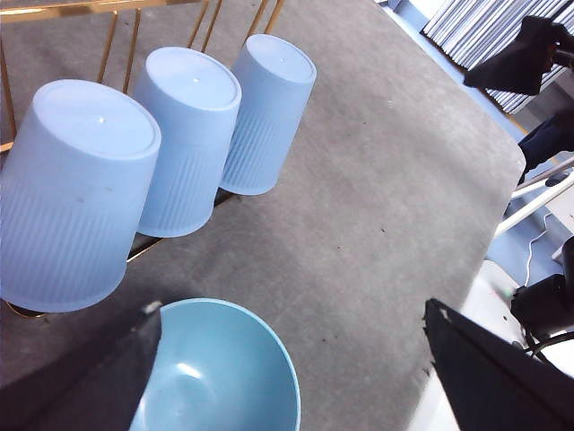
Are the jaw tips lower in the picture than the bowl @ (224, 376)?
No.

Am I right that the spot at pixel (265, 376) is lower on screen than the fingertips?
Yes.

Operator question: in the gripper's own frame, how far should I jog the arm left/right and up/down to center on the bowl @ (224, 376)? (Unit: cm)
Left: 5.0 centimeters; down: 13.8 centimeters.

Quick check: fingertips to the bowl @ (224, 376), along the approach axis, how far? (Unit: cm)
12.8 centimeters.

